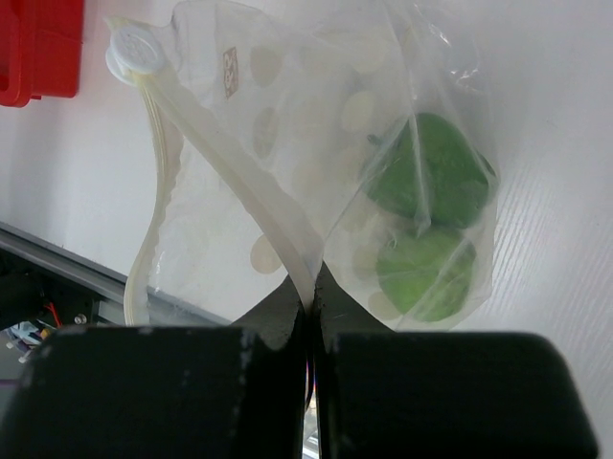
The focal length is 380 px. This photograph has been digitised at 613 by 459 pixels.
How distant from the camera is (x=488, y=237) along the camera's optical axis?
311mm

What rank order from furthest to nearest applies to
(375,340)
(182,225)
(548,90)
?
1. (182,225)
2. (548,90)
3. (375,340)

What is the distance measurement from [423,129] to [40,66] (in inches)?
14.28

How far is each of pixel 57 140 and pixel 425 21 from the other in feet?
1.362

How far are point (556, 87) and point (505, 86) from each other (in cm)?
3.6

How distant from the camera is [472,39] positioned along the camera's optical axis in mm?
297

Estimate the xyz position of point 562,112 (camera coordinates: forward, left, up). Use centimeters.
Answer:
(29.1, -19.6, 8.8)

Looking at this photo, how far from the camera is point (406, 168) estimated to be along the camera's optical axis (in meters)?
0.312

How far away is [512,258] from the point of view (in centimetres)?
31.7

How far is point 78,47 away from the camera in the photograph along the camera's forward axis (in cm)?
39.0

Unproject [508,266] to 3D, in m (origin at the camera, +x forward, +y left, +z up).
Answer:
(0.319, -0.168, -0.036)

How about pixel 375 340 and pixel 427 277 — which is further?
pixel 427 277

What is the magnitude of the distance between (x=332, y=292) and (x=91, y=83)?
16.65 inches

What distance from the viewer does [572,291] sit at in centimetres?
30.7

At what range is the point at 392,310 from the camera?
32.3cm

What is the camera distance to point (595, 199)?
29.2cm

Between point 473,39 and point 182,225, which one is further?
point 182,225

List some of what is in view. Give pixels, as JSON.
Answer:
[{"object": "zipper", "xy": [251, 206]}]
